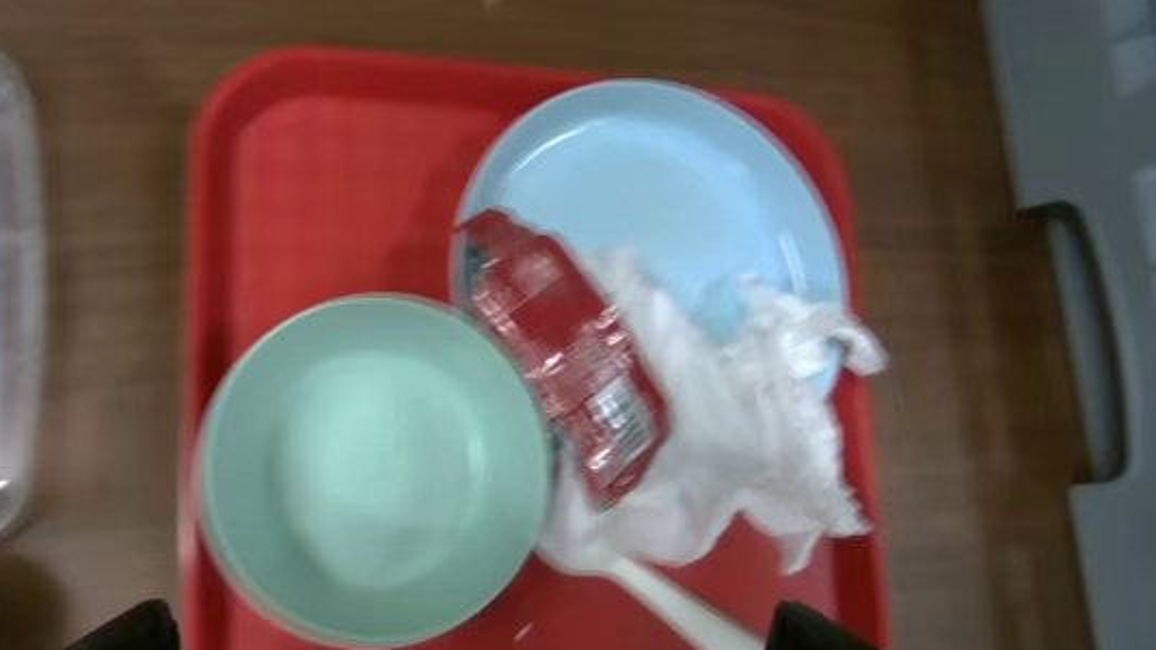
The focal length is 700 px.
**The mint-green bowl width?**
about 0.119 m

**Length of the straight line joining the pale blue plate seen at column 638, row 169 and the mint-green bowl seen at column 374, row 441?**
about 0.175 m

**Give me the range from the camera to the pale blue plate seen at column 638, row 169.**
about 0.326 m

